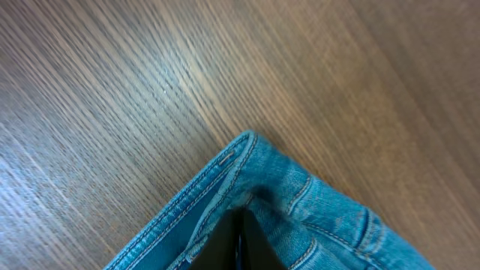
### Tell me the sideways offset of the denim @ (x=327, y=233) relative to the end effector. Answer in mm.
Right 47 mm

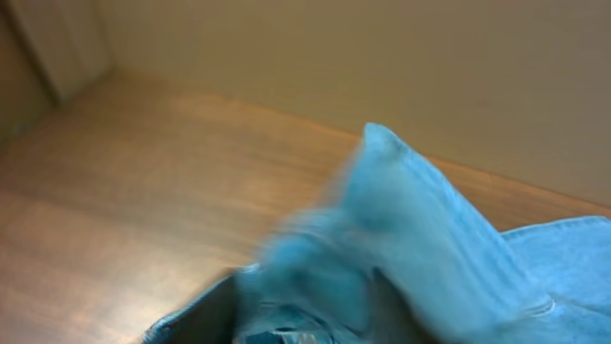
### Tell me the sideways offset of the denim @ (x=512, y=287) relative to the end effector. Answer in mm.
Right 239 mm

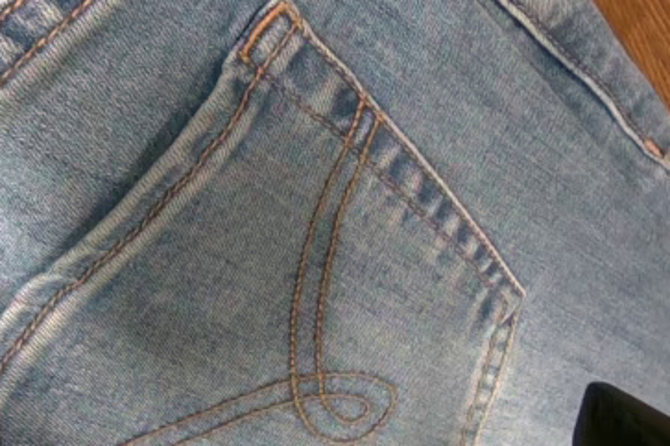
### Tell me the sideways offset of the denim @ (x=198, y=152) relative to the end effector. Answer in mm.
Left 19 mm

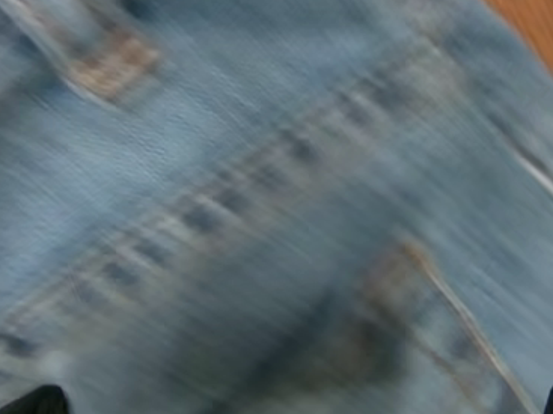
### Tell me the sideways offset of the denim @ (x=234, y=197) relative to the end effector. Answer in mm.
Left 17 mm

